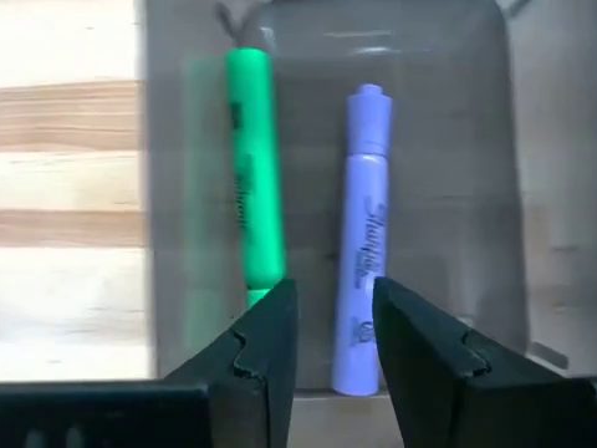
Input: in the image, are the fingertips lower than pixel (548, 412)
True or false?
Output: False.
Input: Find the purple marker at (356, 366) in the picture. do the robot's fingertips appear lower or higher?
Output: Higher.
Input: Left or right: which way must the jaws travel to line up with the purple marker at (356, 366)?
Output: Right.
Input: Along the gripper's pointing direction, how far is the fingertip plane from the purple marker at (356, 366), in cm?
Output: 3.8 centimetres.
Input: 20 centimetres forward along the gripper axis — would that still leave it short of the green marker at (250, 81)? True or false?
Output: False.
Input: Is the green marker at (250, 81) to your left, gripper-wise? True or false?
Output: True.
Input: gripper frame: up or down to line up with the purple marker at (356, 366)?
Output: Down.
